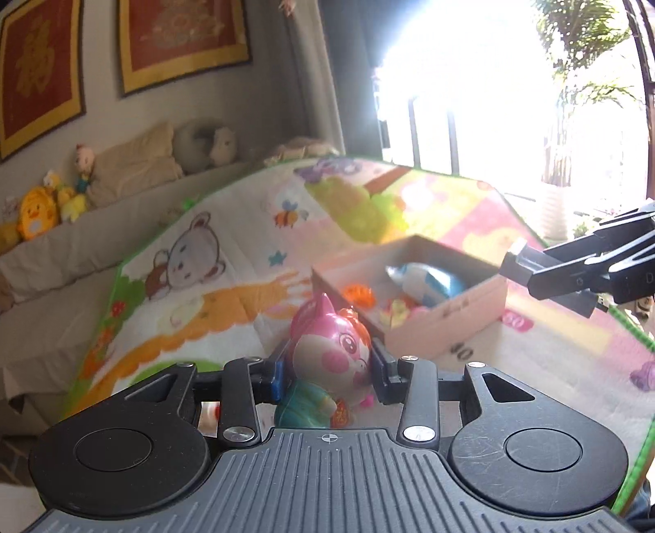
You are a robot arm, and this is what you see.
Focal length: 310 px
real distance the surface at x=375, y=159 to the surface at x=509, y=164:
204 cm
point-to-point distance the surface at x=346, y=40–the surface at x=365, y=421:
143 cm
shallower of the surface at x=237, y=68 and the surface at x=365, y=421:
the surface at x=365, y=421
